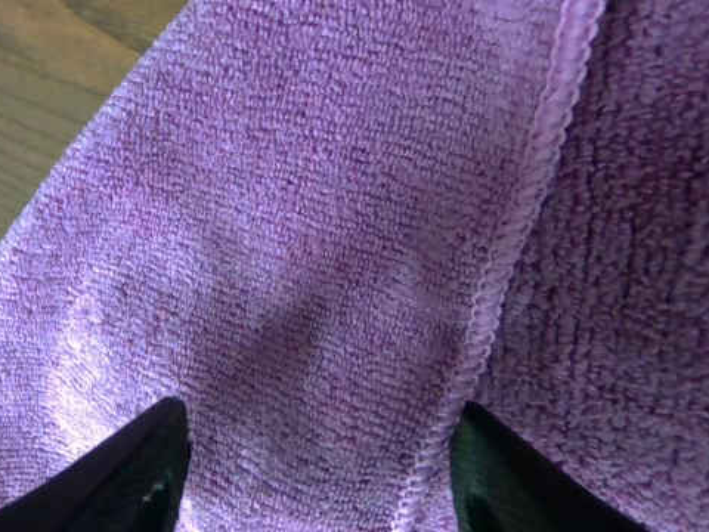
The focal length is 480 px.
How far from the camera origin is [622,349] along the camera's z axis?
0.090 meters

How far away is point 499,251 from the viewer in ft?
0.298

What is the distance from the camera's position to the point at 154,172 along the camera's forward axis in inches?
4.23

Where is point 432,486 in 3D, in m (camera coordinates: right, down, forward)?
(0.016, 0.046, 0.101)

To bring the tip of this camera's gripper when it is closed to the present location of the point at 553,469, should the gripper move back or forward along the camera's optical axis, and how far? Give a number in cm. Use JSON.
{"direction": "back", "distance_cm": 2.2}

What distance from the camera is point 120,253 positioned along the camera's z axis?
113 mm

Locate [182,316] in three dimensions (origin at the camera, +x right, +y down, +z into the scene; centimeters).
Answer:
(-4.0, 1.2, 10.9)

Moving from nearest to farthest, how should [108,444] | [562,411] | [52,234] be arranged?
[108,444] < [562,411] < [52,234]

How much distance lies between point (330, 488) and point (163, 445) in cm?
3.8

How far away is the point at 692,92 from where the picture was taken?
8.0 cm

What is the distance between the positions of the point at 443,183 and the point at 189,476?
89mm

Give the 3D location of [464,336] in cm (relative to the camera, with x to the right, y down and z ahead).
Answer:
(2.1, 1.4, 9.5)

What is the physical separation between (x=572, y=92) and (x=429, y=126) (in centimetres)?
2.4

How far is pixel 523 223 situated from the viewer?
0.089 metres

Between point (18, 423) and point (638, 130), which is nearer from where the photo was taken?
point (638, 130)

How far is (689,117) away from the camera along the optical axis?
81 mm

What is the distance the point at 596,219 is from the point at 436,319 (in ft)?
0.110

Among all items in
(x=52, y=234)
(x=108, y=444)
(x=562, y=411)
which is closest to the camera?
(x=108, y=444)

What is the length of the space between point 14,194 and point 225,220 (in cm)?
7.6

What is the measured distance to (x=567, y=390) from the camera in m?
0.093

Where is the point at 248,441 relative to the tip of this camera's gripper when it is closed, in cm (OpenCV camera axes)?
(-1.7, 0.6, 1.3)

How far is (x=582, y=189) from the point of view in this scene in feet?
0.283

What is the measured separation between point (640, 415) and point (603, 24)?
2.69 inches

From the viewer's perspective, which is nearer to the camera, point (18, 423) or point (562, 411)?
point (562, 411)

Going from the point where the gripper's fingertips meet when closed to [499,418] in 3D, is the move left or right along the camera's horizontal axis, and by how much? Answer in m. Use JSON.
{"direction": "right", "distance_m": 0.036}

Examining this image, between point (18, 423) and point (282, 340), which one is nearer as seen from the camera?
point (282, 340)

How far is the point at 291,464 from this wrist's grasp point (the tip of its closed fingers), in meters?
0.016
